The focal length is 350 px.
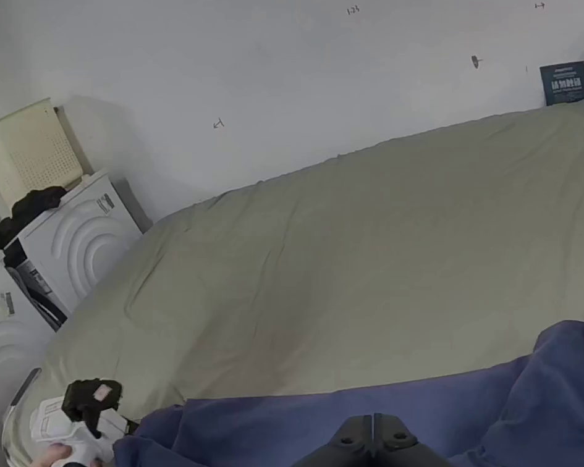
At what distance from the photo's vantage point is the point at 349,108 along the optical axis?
1.191m

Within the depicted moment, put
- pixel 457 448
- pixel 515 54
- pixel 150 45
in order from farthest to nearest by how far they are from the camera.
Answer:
1. pixel 150 45
2. pixel 515 54
3. pixel 457 448

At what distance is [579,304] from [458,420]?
0.197 m

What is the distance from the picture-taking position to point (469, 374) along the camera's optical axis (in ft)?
0.963

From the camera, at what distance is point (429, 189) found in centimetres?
66.5

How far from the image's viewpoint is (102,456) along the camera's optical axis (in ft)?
1.164

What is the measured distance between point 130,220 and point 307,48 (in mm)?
1086

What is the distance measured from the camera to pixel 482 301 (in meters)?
0.368

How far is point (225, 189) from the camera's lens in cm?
152.2

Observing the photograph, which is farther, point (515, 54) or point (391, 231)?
point (515, 54)

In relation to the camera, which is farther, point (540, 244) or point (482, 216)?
point (482, 216)

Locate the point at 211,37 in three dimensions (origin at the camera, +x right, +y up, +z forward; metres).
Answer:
(-0.333, 0.731, 1.197)

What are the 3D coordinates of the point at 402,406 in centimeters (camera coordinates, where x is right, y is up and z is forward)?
(10.0, -16.5, 29.4)

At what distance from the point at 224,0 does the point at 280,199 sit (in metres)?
0.794

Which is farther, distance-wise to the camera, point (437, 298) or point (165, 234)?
point (165, 234)

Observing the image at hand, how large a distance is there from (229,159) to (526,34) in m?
1.203

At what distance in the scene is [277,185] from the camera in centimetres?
115.2

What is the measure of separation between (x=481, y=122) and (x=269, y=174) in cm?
82.4

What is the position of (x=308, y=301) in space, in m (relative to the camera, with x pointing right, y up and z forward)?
(0.024, -0.103, 0.527)

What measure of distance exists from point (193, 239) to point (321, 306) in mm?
654

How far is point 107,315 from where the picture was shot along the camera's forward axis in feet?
2.873

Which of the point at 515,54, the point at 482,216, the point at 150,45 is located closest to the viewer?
the point at 482,216

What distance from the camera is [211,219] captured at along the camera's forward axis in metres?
1.159
